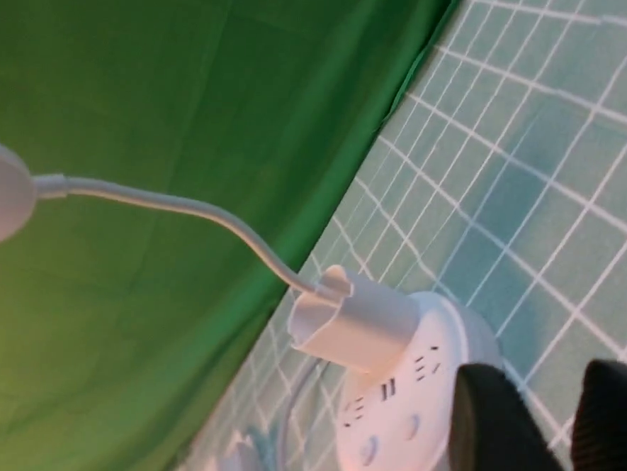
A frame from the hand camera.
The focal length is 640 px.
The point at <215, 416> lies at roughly 76.4 cm from the camera.
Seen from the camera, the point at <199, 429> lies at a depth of 78.6 cm.
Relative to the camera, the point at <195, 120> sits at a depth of 62.2 cm.
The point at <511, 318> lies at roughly 38.0 cm from the camera.
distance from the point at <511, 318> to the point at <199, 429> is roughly 51.7 cm
